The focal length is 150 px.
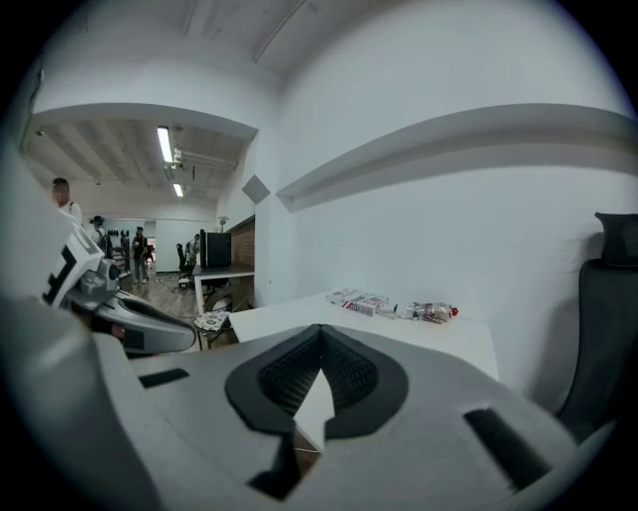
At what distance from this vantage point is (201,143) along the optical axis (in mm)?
2371

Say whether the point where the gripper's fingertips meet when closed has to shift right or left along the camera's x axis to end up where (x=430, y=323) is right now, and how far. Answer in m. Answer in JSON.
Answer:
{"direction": "right", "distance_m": 0.406}

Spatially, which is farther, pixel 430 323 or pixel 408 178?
pixel 408 178

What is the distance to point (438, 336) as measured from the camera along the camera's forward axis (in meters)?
0.36

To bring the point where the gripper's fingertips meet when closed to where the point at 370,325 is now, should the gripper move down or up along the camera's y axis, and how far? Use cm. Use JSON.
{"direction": "down", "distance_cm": 20.7}

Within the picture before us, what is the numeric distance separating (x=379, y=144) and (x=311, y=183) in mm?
568

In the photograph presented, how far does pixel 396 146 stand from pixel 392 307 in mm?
706

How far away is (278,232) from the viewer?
4.054ft

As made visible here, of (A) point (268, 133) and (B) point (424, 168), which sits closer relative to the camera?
(B) point (424, 168)

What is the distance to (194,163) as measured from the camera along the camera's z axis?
2.54 m

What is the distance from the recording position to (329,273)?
3.167 ft

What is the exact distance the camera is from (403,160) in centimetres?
58.9

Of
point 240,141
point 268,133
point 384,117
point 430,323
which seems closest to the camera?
point 430,323

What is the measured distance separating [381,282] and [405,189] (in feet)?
1.50

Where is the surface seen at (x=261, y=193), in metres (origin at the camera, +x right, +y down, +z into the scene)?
(-0.531, -0.537, 1.270)

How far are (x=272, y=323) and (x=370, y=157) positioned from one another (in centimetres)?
86.9

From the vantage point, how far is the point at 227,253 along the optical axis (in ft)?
6.85

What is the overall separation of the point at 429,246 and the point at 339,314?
18.38 inches

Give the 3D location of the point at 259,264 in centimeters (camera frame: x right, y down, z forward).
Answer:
(-57.8, 12.7, 138.1)

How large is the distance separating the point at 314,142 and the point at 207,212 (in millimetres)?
5545

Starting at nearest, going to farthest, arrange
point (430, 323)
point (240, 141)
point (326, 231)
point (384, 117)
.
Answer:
point (430, 323) → point (384, 117) → point (326, 231) → point (240, 141)

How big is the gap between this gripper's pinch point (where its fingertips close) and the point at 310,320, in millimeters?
473

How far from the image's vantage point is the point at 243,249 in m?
2.63

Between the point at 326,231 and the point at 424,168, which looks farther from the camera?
the point at 326,231

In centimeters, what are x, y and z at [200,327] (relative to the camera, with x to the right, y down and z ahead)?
(-92.7, 59.3, 91.5)

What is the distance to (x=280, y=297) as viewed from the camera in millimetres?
1244

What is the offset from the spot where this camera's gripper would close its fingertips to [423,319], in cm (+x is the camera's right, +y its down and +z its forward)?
(39.3, 20.1, 36.0)
